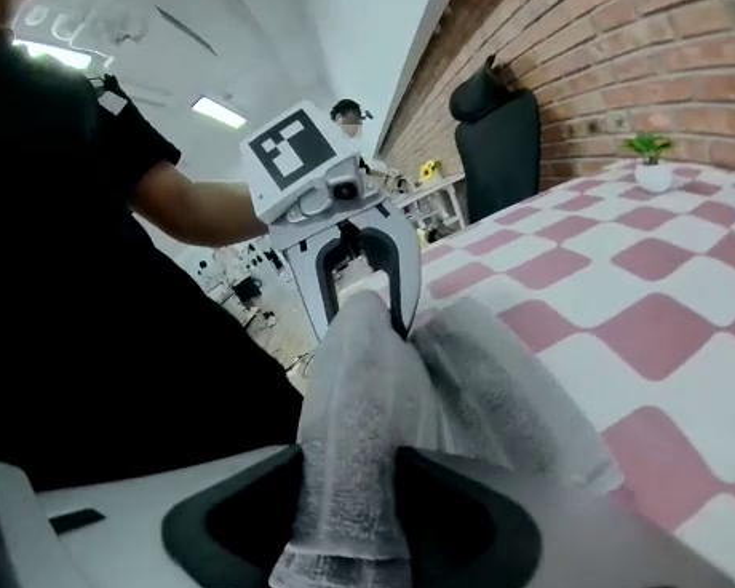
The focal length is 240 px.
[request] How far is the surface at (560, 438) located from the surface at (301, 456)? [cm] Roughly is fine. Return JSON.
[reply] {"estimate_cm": 13}
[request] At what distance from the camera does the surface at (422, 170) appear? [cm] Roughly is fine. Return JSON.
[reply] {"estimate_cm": 184}
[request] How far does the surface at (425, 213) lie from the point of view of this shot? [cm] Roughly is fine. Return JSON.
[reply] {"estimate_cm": 166}
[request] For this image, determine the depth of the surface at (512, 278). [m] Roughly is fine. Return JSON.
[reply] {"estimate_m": 0.25}
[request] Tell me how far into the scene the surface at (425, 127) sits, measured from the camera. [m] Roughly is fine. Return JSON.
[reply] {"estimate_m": 1.64}
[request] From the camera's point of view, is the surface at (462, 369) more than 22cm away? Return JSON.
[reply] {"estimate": false}
